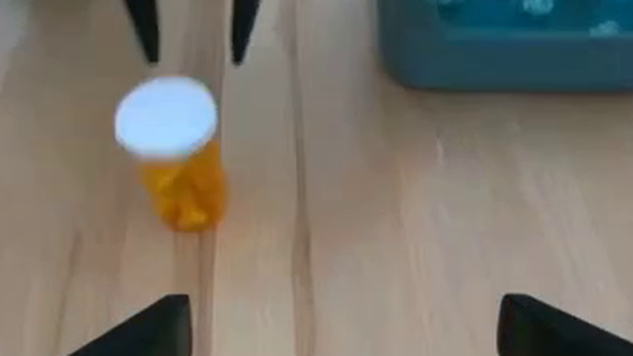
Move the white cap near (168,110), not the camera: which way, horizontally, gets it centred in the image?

Right

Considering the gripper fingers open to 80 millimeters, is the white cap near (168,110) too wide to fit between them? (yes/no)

No

